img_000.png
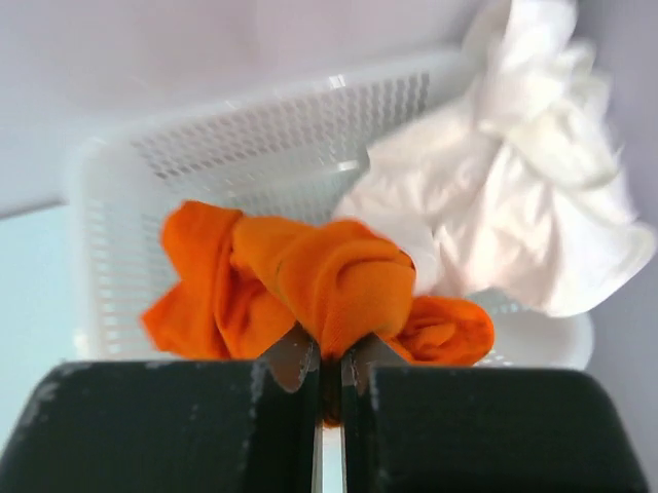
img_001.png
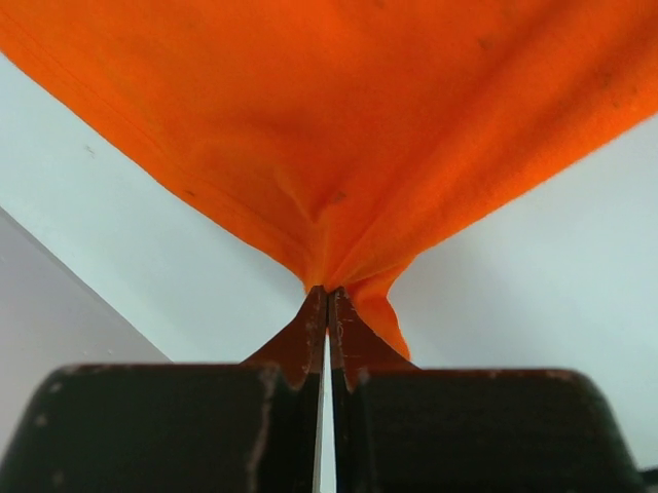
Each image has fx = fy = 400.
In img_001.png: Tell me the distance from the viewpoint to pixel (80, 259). 276 millimetres
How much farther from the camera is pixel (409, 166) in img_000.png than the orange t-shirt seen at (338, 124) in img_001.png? 145 millimetres
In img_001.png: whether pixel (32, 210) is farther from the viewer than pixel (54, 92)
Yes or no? yes
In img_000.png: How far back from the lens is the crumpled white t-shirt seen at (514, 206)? 252 millimetres
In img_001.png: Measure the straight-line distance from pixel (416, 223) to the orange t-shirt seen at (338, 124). 53 millimetres
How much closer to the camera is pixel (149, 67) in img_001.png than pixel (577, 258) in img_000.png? 63 millimetres
